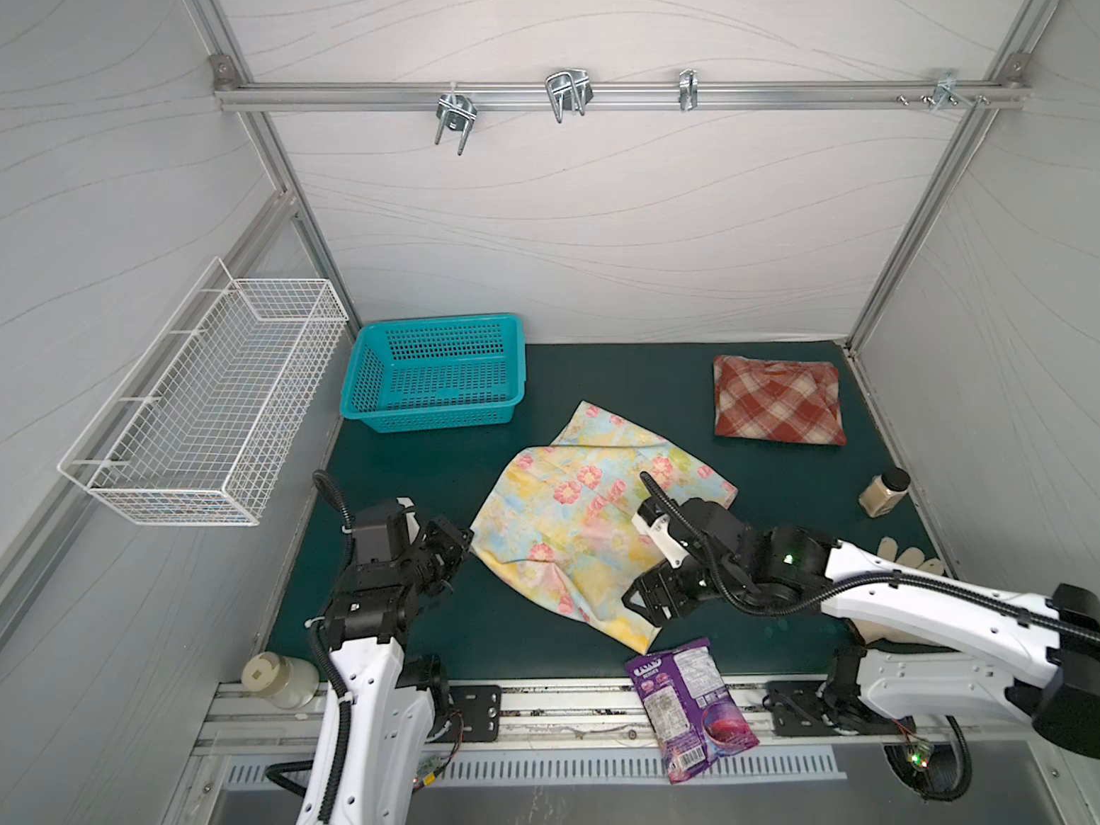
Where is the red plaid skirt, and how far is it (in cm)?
(780, 399), 110.3 cm
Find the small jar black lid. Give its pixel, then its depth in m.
(887, 490), 0.903 m
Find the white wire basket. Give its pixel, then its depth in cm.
(208, 422), 70.1 cm
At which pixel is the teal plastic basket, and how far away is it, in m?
(463, 372), 1.188 m
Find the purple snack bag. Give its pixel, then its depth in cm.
(695, 717), 72.5 cm
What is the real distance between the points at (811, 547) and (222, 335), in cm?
83.1
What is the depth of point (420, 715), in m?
0.614
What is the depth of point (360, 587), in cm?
59.9
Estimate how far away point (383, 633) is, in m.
0.529
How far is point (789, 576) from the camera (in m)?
0.522
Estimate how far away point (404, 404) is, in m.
1.125
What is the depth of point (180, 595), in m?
0.707
